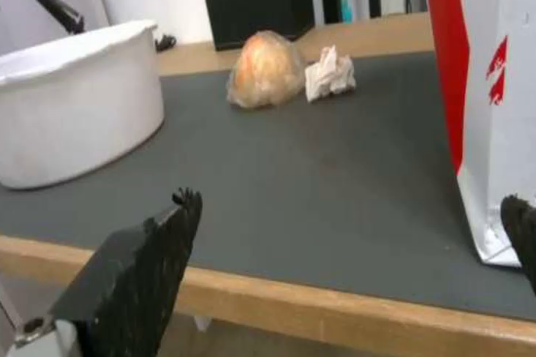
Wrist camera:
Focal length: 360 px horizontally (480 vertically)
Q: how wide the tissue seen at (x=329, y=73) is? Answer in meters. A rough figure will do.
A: 0.06 m.
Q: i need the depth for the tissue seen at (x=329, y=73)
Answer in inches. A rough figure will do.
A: 16 in.
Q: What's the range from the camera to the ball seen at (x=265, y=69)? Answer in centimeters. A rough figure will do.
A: 43 cm.
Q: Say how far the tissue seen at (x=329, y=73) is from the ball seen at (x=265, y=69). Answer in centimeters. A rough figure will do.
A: 8 cm.
